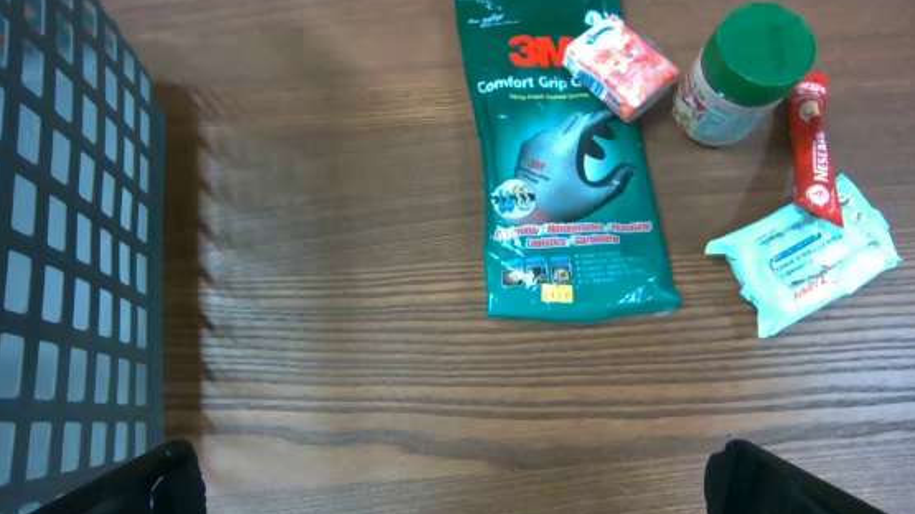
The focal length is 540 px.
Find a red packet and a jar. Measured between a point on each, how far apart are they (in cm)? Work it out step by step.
Red packet: at (815, 170), depth: about 37.8 cm
Jar: at (755, 56), depth: about 34.6 cm
Difference in the image plane: about 9.0 cm
Depth difference = 37.8 - 34.6 = 3.2 cm
Distance = sqrt(difference in the image plane^2 + depth difference^2) = sqrt(9.0^2 + 3.2^2) = 9.6 cm
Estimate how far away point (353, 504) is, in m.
0.36
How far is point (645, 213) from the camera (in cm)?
39.3
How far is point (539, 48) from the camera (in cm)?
42.6
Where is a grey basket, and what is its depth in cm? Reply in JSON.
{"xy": [50, 121], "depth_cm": 26.4}
